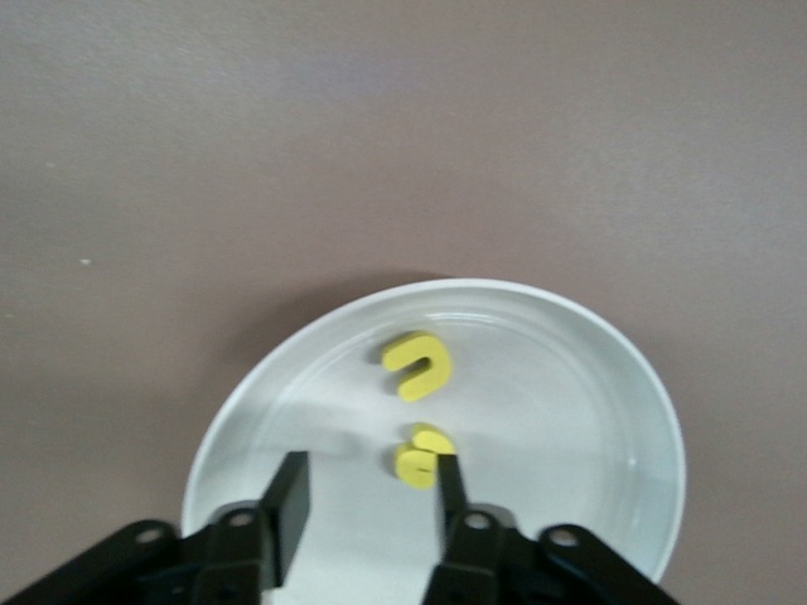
Q1. The plate at [552, 409] within 0.2 metres of the fingers' ends? True or false?
A1. True.

